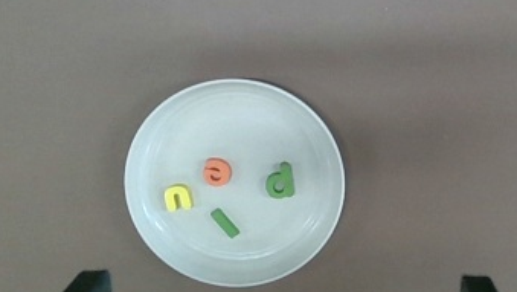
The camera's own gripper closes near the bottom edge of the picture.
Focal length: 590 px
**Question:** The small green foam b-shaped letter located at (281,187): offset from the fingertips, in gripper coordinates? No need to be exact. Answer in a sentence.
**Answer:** Move the gripper 3 centimetres left, 9 centimetres down and 38 centimetres forward.

